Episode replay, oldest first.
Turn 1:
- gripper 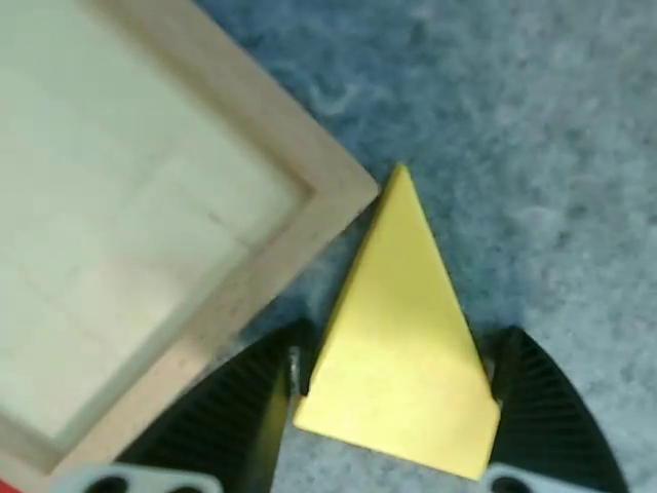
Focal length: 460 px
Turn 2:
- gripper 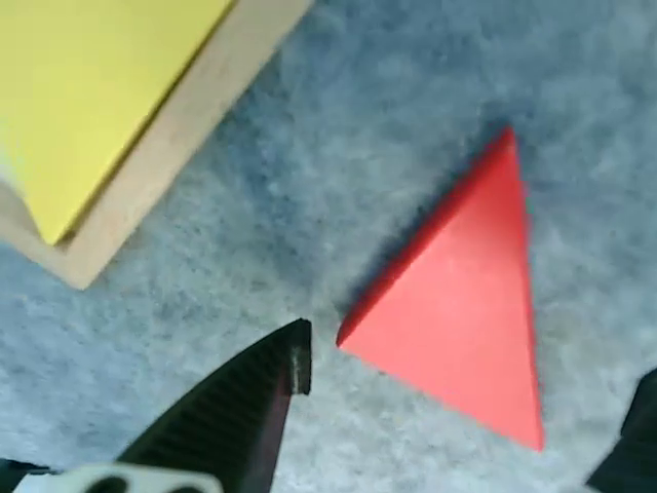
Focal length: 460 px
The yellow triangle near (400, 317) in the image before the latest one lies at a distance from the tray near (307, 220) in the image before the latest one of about 32 mm.
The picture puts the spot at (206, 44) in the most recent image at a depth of 82 mm.
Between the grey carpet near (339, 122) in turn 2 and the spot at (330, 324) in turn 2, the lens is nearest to the grey carpet near (339, 122) in turn 2.
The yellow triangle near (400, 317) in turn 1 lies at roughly 104 mm from the camera.
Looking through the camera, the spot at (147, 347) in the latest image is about 150 mm away.
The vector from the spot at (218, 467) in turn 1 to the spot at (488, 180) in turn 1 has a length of 76 mm.
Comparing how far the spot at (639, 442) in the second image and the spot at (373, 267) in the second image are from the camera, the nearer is the spot at (639, 442) in the second image.
